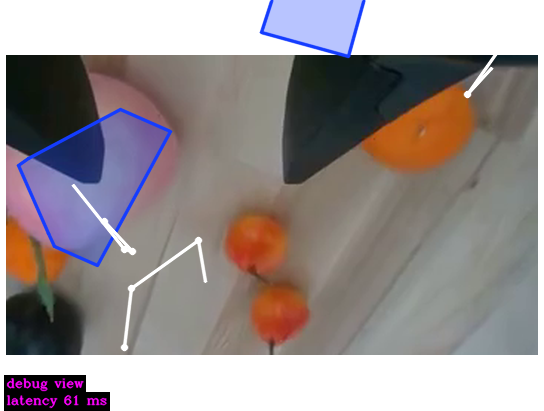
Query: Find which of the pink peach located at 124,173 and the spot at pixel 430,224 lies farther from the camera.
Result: the spot at pixel 430,224
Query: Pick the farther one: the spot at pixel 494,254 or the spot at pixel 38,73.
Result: the spot at pixel 494,254
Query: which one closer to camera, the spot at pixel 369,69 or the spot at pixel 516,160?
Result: the spot at pixel 369,69
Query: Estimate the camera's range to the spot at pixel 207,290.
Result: 0.281 m
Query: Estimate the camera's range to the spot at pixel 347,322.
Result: 0.281 m
